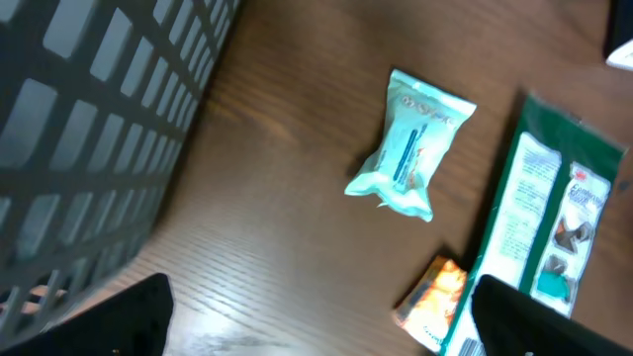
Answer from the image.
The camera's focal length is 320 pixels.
Verify: TCP axis passes within 4 centimetres of the teal packet at <427, 113>. (yes/no)
=> no
Along the approach vector, what's the offset from the TCP to the grey basket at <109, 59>? A rough figure will do.
=> around 6 centimetres
The teal packet at <427, 113>: still ahead of the fingertips after they advance 10 centimetres in the direction they face? (yes/no)
=> yes
Is the grey basket on the left or right of the gripper as seen in the photo?
=> left
